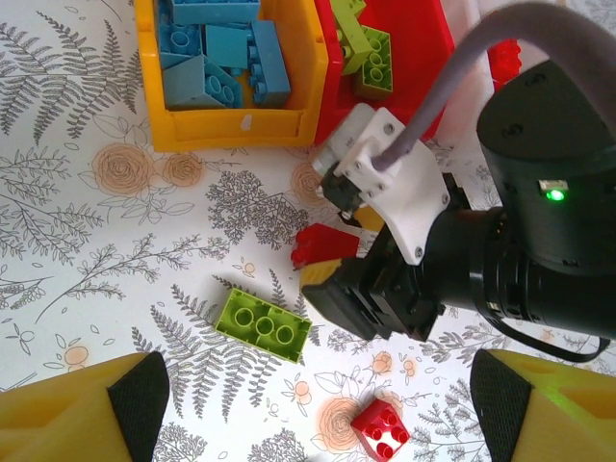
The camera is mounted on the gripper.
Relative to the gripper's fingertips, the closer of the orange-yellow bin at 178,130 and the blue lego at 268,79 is the orange-yellow bin.
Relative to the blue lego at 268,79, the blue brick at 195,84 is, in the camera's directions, 4.9 cm to the left, 1.3 cm down and 2.3 cm back.
